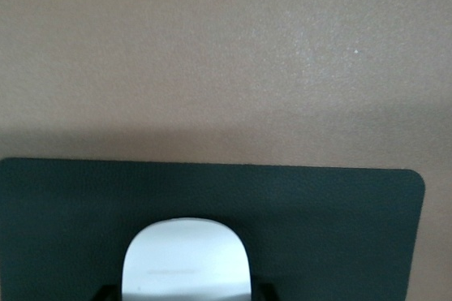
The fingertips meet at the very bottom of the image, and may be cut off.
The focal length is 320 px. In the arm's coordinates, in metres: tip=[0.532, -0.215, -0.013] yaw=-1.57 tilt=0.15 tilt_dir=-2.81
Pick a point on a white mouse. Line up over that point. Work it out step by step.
White mouse: at (187, 280)
Where the gripper would land: (188, 296)
Gap right in the image ≈ 0.000 m
Gap up in the image ≈ 0.021 m
Image right, in the arm's axes = (cos(yaw), sin(yaw)) = (cos(-1.57), sin(-1.57)) = (0.001, -1.000)
Image up, in the arm's axes = (-sin(yaw), cos(yaw)) = (1.000, 0.001)
Move = gap right * image right + gap up * image up = 0.000 * (0.001, -1.000) + 0.021 * (1.000, 0.001) = (0.021, 0.000) m
New position = tip + move = (0.532, -0.215) + (0.021, 0.000) = (0.553, -0.215) m
Distance to move = sqrt(0.021^2 + 0.000^2) = 0.021 m
Already lined up (within 0.02 m)? 0.021 >= 0.02, so no
